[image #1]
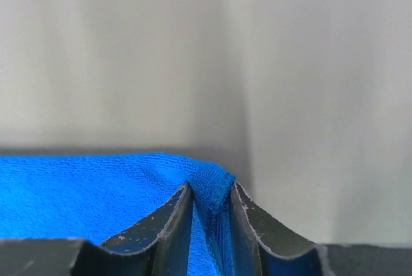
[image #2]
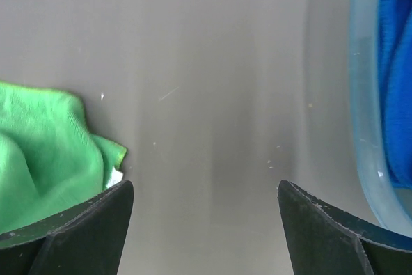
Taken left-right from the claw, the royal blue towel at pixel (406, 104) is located 0.143 m to the right.
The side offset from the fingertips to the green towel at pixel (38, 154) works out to 0.182 m to the left.
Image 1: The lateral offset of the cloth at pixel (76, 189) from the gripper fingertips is 0.077 m to the left.
